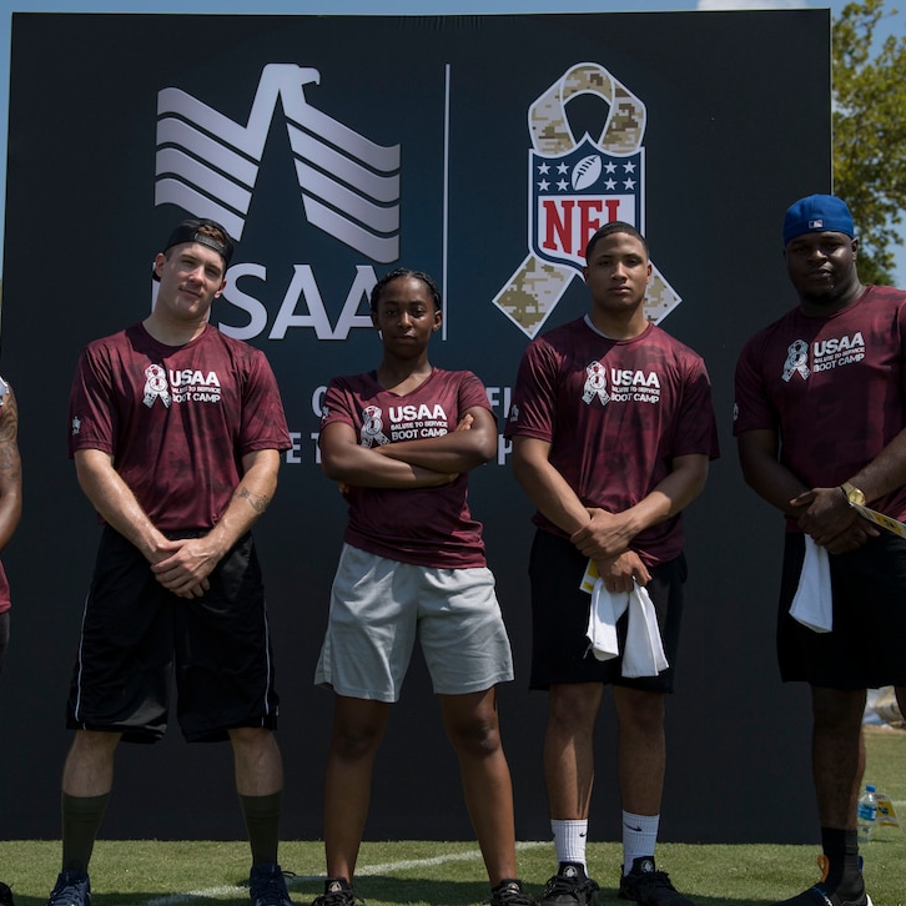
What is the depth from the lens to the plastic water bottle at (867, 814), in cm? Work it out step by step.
Edges: (869, 784), (864, 843)
True size across the view ≈ 23.5 cm
Apparent size = √((869 - 864)² + (843 - 784)²) = 59 px
Focal length ≈ 1150 px
Depth = focal length · true size / apparent size = 1150 · 23.5 / 59 = 458.1 cm
